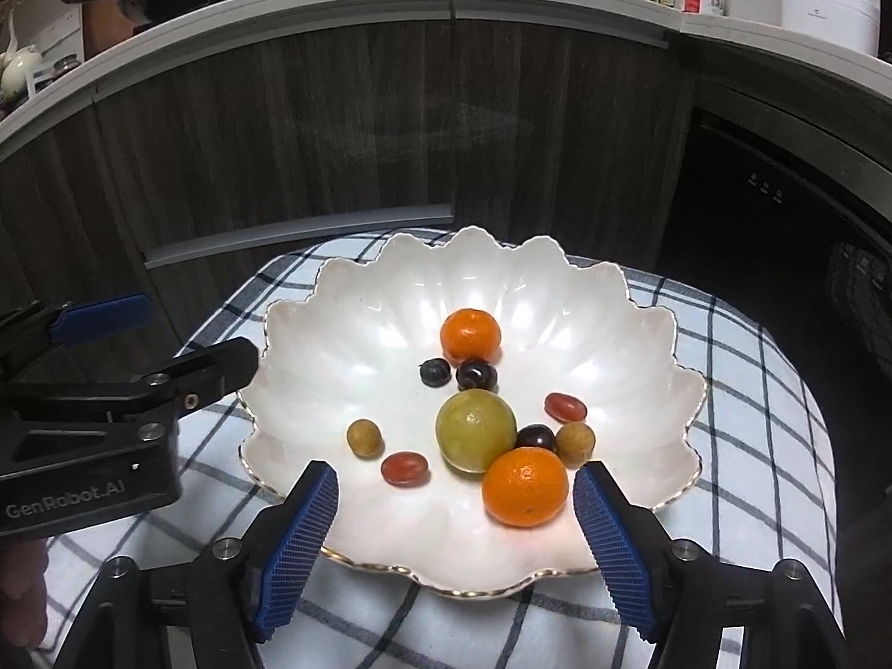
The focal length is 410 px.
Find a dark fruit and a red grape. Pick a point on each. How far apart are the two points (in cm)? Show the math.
Dark fruit: at (535, 437), depth: about 23.4 cm
Red grape: at (404, 468), depth: about 23.2 cm
Offset across the image: about 7.8 cm
Depth offset = 23.4 - 23.2 = 0.2 cm
Straight-line distance = sqrt(offset across the image^2 + depth offset^2) = sqrt(7.8^2 + 0.2^2) = 7.8 cm
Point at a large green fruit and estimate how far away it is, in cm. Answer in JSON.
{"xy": [474, 430], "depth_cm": 21.5}
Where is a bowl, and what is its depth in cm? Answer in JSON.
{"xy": [330, 322], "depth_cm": 29.9}
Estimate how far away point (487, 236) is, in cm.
33.6
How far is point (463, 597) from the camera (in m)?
0.14
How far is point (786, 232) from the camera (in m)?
0.39
